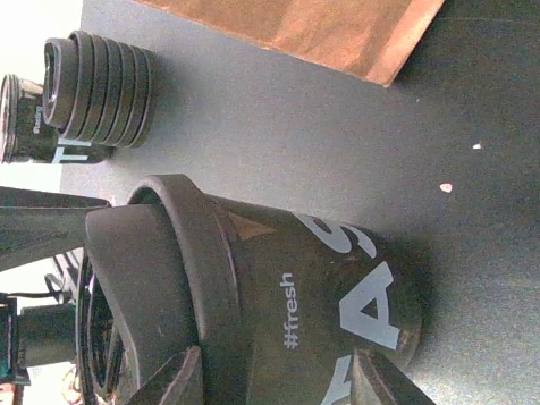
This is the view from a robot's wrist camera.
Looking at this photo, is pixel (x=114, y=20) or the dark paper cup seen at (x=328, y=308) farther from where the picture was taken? Pixel (x=114, y=20) is farther.
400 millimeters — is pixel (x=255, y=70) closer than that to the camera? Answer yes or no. yes
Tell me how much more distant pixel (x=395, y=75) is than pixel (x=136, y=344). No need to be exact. It's 86 millimeters deeper.
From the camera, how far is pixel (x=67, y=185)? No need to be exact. Looks like 623 millimeters.
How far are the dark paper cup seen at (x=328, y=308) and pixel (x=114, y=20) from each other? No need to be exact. Somewhere around 467 millimeters.
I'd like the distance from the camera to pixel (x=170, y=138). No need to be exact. Depth: 350 millimeters.
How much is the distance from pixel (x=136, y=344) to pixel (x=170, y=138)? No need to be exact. Roughly 276 millimeters.
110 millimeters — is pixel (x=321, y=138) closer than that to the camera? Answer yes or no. no
